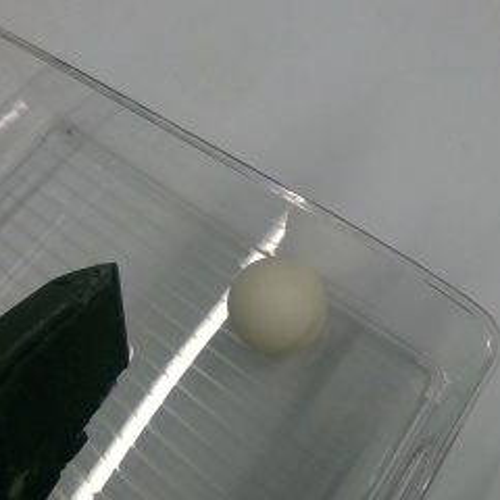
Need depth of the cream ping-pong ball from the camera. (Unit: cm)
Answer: about 17.7 centimetres
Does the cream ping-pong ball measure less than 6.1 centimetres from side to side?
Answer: yep
